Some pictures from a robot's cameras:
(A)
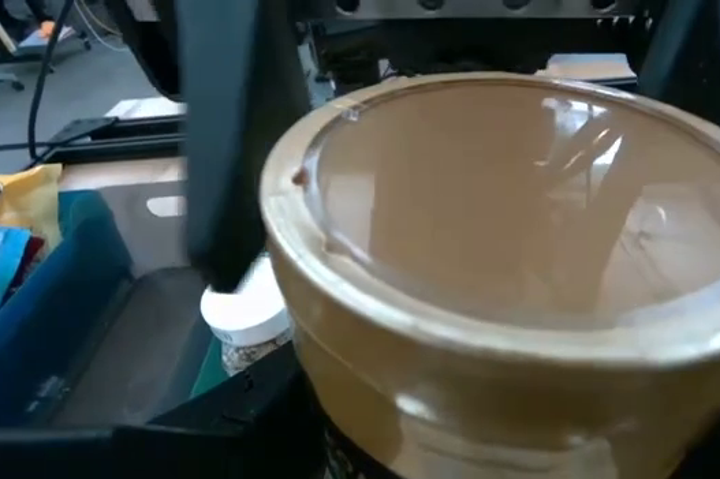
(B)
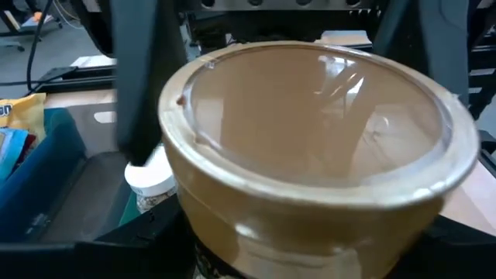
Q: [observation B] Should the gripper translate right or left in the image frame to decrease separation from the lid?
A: right
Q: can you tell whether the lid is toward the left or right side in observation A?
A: right
